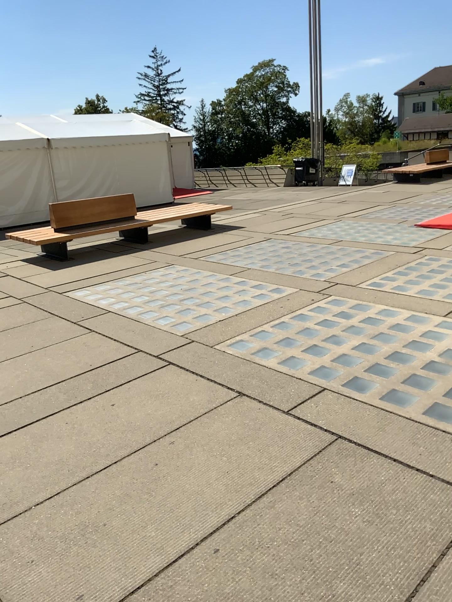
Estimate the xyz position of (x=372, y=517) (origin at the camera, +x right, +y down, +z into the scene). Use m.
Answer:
(0.62, 0.94, 2.11)

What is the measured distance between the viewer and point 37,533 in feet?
7.04

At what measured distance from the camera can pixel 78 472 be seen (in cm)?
255

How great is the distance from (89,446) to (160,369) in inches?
38.9

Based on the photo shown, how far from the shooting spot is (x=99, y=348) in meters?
4.14

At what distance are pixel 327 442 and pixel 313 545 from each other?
2.38 ft

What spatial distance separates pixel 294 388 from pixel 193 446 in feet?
2.71

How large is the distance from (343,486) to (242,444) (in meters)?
0.60

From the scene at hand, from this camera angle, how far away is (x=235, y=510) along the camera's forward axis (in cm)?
220

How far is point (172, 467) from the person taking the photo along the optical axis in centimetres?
253

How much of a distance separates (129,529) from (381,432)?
136 cm

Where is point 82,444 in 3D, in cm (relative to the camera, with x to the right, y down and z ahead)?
(-79, 84, 279)

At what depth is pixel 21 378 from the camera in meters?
3.64

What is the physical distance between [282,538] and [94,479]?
100 cm

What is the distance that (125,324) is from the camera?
4.60 m

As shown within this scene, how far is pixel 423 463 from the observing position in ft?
7.89

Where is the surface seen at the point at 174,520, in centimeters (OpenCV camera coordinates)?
(-22, 98, 217)

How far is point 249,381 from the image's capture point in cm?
335
